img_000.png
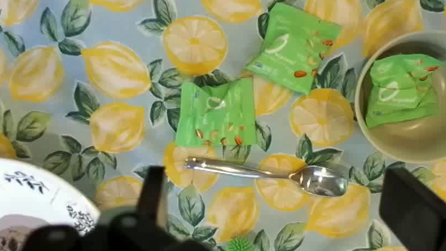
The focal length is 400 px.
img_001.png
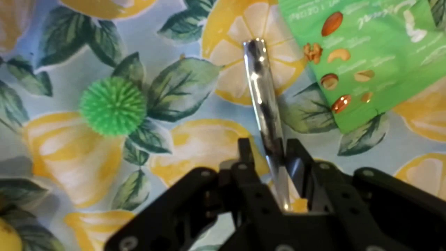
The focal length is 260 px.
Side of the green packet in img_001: right.
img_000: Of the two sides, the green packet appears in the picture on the right.
